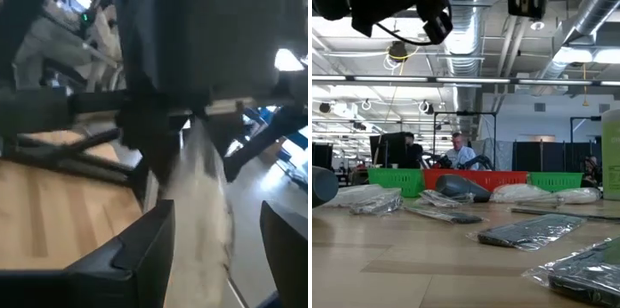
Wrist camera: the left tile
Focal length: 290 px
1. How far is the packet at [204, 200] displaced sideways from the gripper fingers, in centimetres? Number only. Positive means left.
+0.6
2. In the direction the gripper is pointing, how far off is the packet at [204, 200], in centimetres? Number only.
3.5
